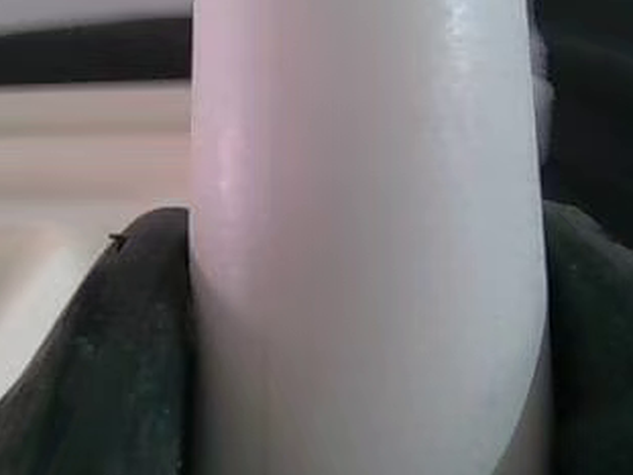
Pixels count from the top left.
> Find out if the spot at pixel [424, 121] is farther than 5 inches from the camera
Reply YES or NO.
NO.
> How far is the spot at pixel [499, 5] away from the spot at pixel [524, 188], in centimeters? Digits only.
1.6
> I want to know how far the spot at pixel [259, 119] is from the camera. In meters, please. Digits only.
0.070
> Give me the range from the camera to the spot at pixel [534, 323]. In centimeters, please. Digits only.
7.0
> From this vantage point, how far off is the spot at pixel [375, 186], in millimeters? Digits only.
67
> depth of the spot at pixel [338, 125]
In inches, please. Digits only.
2.7
